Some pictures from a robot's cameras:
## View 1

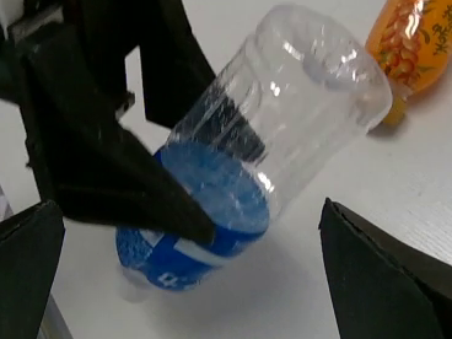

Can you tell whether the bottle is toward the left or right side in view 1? right
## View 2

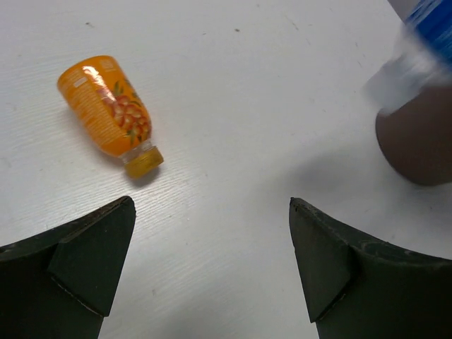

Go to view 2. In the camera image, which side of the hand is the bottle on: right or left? left
